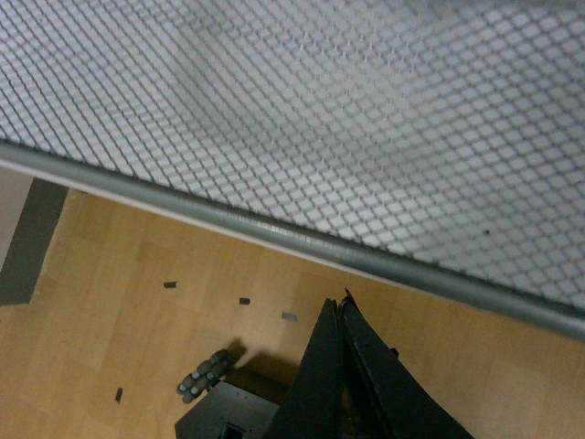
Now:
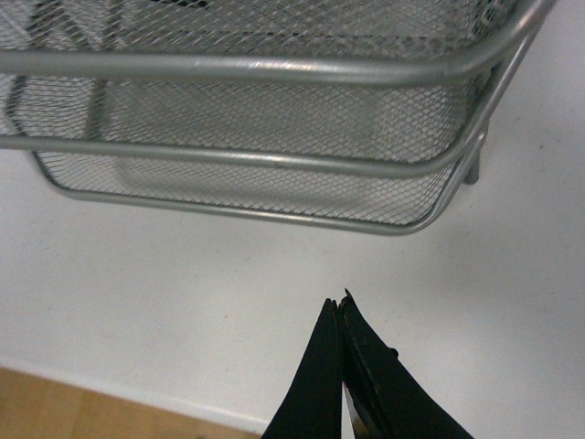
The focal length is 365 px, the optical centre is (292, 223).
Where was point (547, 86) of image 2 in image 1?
out of view
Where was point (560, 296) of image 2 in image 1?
out of view
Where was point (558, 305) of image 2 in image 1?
out of view
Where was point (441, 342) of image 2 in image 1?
out of view
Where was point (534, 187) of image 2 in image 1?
out of view
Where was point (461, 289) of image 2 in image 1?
out of view
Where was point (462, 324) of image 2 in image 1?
out of view
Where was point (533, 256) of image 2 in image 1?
out of view
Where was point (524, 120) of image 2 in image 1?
out of view
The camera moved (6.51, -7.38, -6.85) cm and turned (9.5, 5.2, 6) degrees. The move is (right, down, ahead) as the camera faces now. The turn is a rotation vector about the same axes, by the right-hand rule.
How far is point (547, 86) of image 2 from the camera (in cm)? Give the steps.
Same point in image 1: out of view, so can't triangulate
Depth by eye ≈ 22.6 cm
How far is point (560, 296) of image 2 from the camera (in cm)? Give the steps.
Same point in image 1: out of view, so can't triangulate
Depth by eye ≈ 19.7 cm
